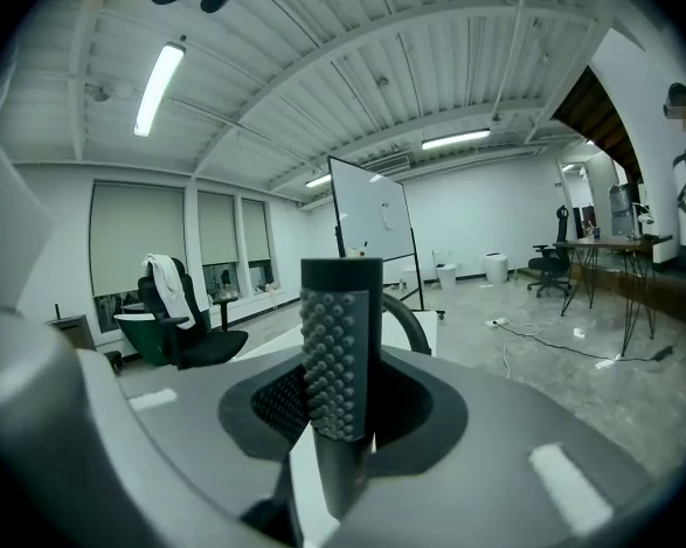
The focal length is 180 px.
Of the two, pixel (382, 150) and pixel (402, 277), which one is farther back? Reply in plain English. -> Out of pixel (382, 150) and pixel (402, 277), the one further from the camera is pixel (402, 277).
Range to the whiteboard at (378, 235)? In m, please. No need to be exact. Reply in plain English. -> The whiteboard at (378, 235) sits 1.5 m from the camera.
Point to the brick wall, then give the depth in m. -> The camera can't see the brick wall from here.
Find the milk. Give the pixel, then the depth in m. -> I can't find the milk in this picture.
